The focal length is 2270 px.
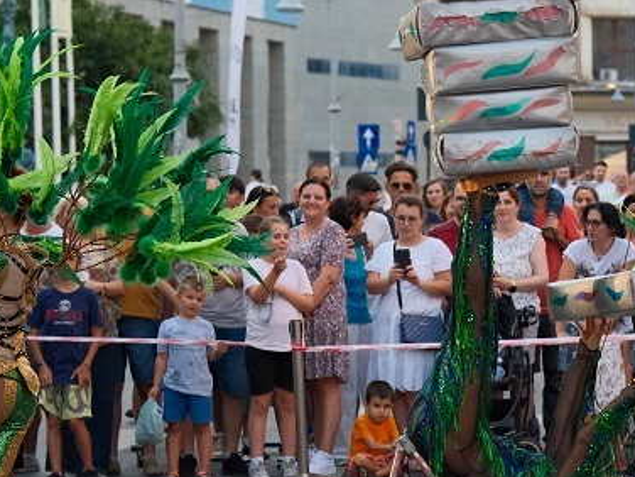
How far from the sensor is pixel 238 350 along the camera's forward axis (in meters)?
15.9

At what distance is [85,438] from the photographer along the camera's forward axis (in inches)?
605

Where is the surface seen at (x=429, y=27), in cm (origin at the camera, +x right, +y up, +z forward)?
(42, 78, 848)

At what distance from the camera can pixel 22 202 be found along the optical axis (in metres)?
10.6

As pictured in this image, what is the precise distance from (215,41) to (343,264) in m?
58.7

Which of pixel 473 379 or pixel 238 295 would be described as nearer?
pixel 473 379

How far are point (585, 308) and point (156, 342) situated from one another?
25.8 feet

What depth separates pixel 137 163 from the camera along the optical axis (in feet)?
33.9

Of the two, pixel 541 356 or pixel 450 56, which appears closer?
pixel 450 56

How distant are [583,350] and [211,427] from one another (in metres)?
7.31

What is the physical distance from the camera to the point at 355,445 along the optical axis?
51.2 feet

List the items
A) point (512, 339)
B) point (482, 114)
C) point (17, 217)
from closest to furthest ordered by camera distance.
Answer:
point (482, 114) → point (17, 217) → point (512, 339)

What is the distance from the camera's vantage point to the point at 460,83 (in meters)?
8.43

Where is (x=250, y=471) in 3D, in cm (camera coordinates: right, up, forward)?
(-46, -159, 1557)

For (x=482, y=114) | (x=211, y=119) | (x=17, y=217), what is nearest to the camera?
(x=482, y=114)

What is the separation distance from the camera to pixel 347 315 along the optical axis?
53.4 ft

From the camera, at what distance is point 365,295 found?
16.6m

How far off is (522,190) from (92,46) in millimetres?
41749

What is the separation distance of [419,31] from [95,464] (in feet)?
26.2

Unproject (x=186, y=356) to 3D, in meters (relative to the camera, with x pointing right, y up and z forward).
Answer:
(-0.89, -0.80, 15.51)

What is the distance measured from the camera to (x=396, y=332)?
53.0 ft

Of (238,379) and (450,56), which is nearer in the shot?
(450,56)

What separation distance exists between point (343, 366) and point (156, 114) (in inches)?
206
